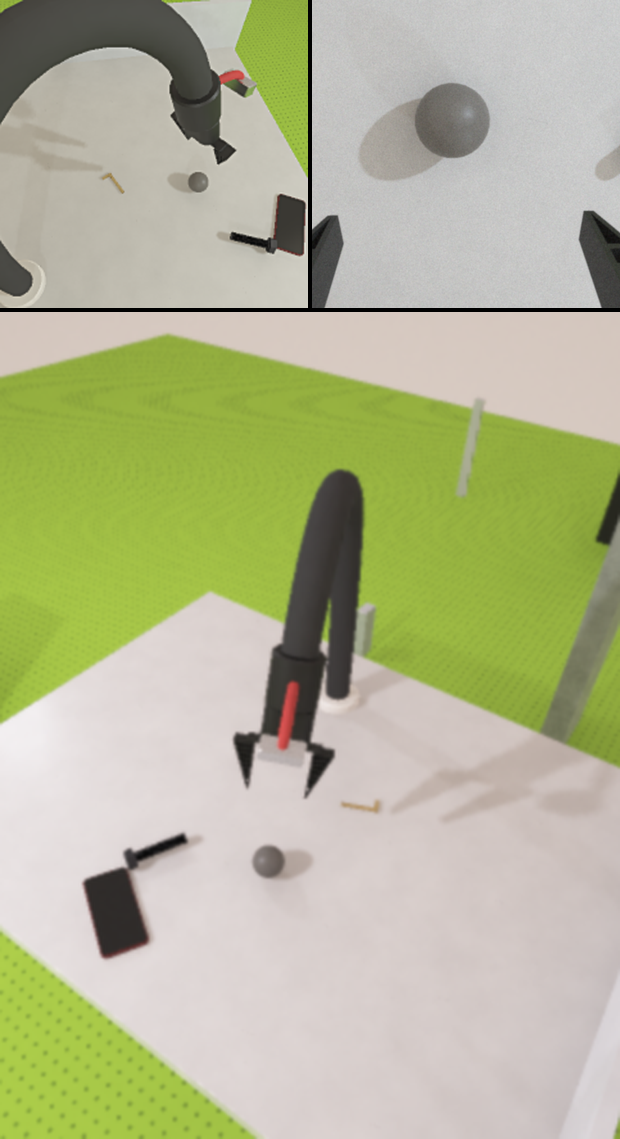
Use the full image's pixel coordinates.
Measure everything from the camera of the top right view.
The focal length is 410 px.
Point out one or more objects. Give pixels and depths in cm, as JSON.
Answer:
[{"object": "ball", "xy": [452, 120], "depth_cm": 25.1}]

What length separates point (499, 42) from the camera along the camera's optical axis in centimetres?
29.3

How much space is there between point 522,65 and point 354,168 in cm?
14.6

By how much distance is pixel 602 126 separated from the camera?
1.038 ft

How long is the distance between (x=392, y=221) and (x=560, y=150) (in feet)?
0.464

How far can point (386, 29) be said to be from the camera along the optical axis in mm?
283

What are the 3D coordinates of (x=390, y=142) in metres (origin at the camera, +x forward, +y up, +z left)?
(0.300, 0.009, 0.056)

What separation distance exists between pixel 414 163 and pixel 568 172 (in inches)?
4.77

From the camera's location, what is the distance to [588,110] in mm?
312

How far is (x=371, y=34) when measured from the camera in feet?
0.926

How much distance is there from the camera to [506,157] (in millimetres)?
313

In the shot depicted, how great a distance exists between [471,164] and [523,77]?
0.076 m

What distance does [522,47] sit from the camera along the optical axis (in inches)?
11.65

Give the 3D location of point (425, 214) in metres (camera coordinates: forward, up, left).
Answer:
(0.316, -0.047, 0.032)

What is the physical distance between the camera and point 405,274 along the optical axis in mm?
325
